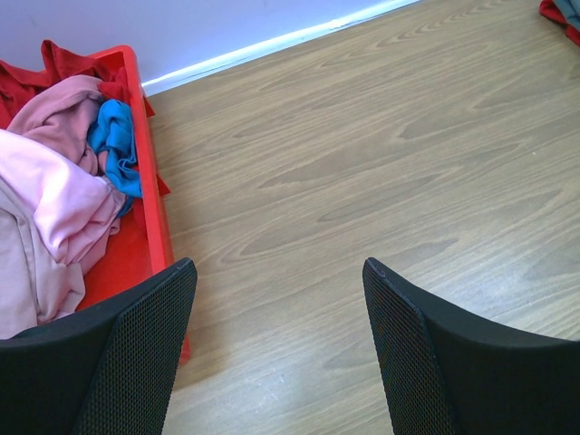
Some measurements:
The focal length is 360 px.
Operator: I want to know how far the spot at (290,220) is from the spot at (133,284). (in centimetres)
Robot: 19.1 centimetres
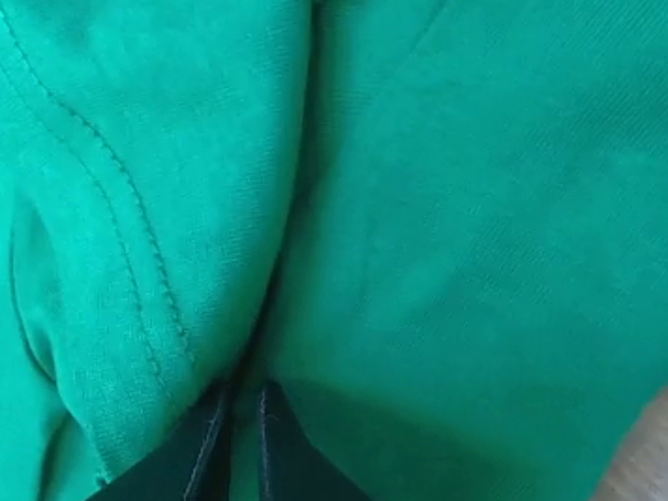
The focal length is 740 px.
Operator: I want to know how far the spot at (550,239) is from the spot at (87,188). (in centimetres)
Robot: 8.7 centimetres
